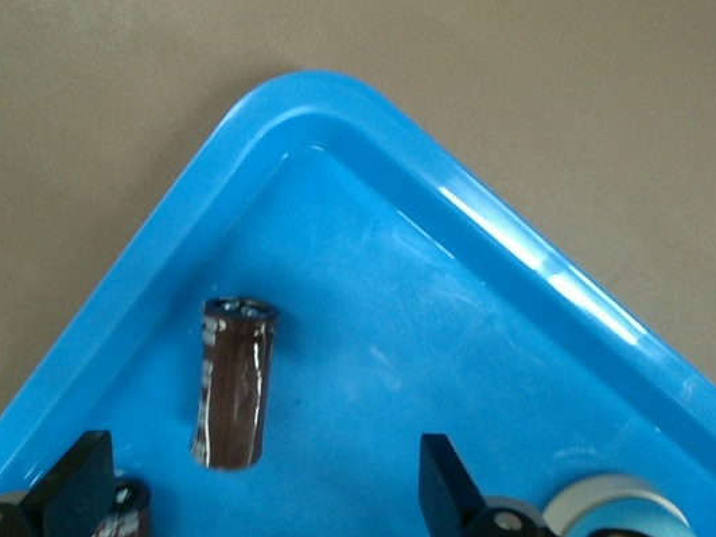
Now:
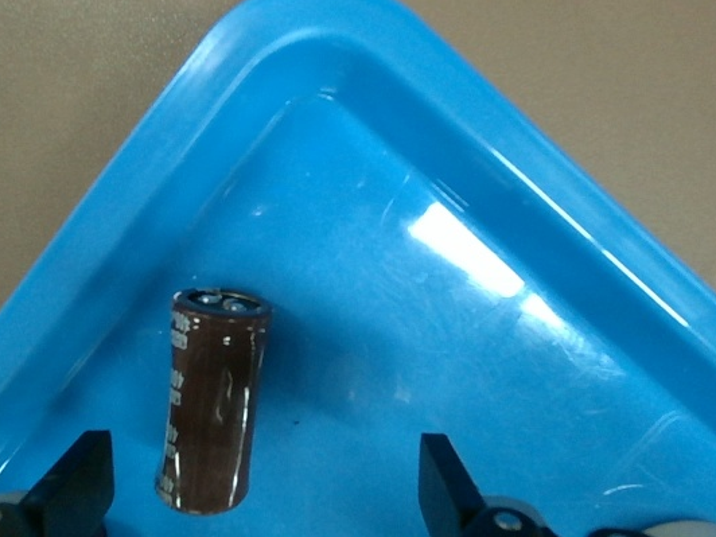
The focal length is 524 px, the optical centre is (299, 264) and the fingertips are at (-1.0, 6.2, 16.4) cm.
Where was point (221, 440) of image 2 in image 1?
[241, 415]
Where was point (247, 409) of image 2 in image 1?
[261, 391]
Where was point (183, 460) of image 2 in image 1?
[212, 431]
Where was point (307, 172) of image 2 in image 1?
[304, 206]
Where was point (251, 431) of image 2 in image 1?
[263, 407]
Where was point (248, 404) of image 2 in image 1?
[261, 387]
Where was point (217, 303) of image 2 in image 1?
[236, 309]
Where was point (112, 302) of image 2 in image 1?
[157, 306]
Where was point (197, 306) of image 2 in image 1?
[221, 312]
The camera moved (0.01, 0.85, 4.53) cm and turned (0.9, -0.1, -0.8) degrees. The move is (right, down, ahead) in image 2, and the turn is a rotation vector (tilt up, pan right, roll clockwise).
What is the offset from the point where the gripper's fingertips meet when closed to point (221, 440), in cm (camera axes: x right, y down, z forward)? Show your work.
Match in image 1: (241, 415)
Lens distortion: small
Corrected for the turn = (241, 415) rotated by (-0.9, 0.1, 0.8) degrees = (239, 423)
Parallax in x = 239 - 221 = 18 px
Pixels from centre = 239 - 299 = -60 px
Depth = (focal length × move right - pixels from centre × move ahead) / parallax = (524 × 0.01 - (-60) × 4.53) / 18 = (5.24 - (-271.8)) / 18 = 277.04 / 18 = 15.4 cm
Right of the camera = (x - centre x) × depth / focal length = (221 - 299) × 15.4 / 524 = -2.3 cm
Down from the camera = (y - centre y) × depth / focal length = (440 - 264) × 15.4 / 524 = 5.2 cm
Offset = (right, down, depth) - fingertips = (-2.3, 5.2, 15.4) - (-1.0, 6.2, 16.4) = (-1.3, -1.0, -1.0) cm
Would the fingertips close on that exact spot? maybe
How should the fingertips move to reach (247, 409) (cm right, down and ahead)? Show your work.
Match in image 1: (261, 391)
Lens distortion: small
Corrected for the turn = (261, 391) rotated by (-0.9, 0.1, 0.8) degrees = (260, 399)
Parallax in x = 260 - 247 = 13 px
Pixels from centre = 260 - 299 = -39 px
Depth = (focal length × move right - pixels from centre × move ahead) / parallax = (524 × 0.01 - (-39) × 4.53) / 13 = (5.24 - (-176.67)) / 13 = 181.91 / 13 = 14.0 cm
Right of the camera = (x - centre x) × depth / focal length = (247 - 299) × 14.0 / 524 = -1.4 cm
Down from the camera = (y - centre y) × depth / focal length = (409 - 264) × 14.0 / 524 = 3.9 cm
Offset = (right, down, depth) - fingertips = (-1.4, 3.9, 14.0) - (-1.0, 6.2, 16.4) = (-0.4, -2.3, -2.4) cm
Would the fingertips close on that exact spot? no
